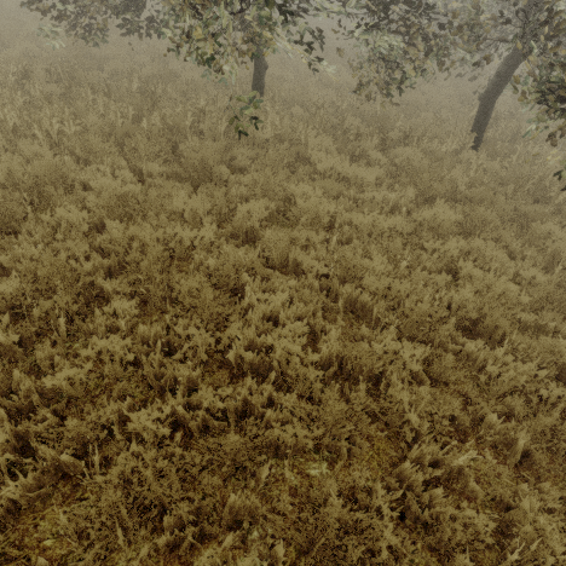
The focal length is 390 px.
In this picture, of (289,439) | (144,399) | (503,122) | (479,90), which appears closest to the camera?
(289,439)

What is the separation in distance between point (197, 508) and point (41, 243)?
3.73 metres

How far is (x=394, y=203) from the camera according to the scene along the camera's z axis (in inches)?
305

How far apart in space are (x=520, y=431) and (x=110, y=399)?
407cm

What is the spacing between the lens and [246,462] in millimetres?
3283

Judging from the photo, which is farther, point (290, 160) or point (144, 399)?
point (290, 160)

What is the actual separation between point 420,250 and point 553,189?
4089 millimetres

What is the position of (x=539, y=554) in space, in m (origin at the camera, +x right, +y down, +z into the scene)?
(1.98, 2.10, 2.81)

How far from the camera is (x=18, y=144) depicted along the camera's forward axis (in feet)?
23.9

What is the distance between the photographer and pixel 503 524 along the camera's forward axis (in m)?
3.24

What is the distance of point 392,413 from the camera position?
388 centimetres

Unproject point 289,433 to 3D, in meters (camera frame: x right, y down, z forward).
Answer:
(0.06, 1.31, 3.26)

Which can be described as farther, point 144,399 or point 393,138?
point 393,138

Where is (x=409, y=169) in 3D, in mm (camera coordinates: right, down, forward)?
(2777, -2446, 8674)

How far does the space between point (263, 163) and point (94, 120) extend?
352 centimetres

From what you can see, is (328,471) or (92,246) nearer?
(328,471)

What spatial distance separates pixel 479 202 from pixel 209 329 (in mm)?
6184

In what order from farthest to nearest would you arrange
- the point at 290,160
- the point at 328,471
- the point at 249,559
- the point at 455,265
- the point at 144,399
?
1. the point at 290,160
2. the point at 455,265
3. the point at 144,399
4. the point at 328,471
5. the point at 249,559

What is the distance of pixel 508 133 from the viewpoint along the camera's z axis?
37.8ft

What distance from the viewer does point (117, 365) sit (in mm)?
3913

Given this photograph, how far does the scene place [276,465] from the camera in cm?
348

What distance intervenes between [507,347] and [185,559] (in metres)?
4.02

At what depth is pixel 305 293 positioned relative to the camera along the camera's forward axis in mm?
4950
